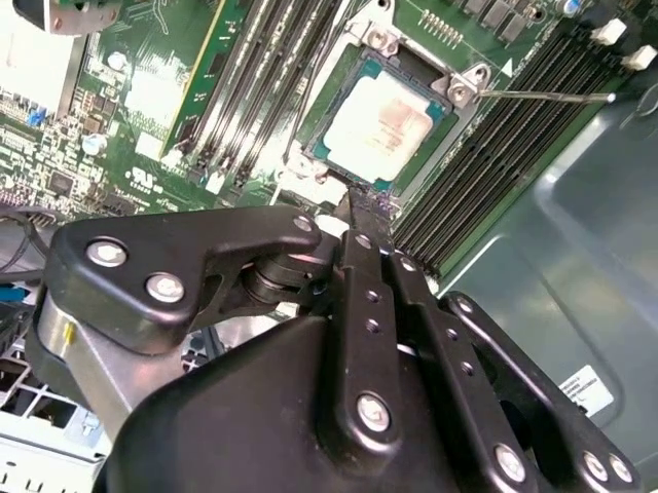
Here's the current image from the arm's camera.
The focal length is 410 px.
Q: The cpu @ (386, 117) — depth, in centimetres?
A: 19.5 centimetres.
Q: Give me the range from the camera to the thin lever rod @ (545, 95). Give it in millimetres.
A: 191 millimetres.
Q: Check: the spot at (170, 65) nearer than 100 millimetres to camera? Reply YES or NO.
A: NO.
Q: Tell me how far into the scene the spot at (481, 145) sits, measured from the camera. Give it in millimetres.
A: 207 millimetres.
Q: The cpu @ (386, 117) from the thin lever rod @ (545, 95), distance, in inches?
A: 3.0 inches.
